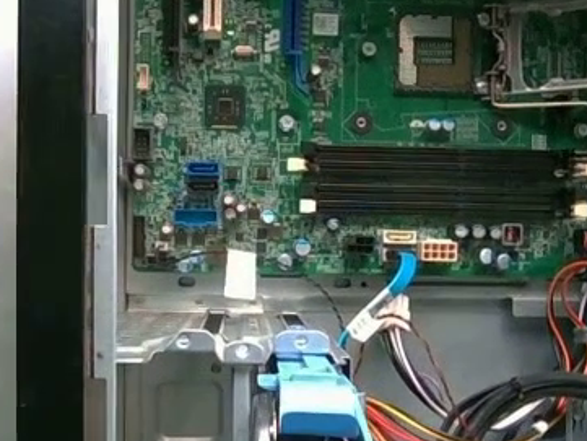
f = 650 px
nearer item, the spot at pixel (194, 430) vs the small white sticker at (239, 275):
The small white sticker at (239, 275)
the motherboard at (394, 74) distance from viewpoint:
34 cm
straight-line distance the small white sticker at (239, 275) to the processor socket at (441, 51):
16 cm
distance the motherboard at (394, 74) to the spot at pixel (578, 323):
16 cm
estimated depth of the spot at pixel (106, 82):
19 cm
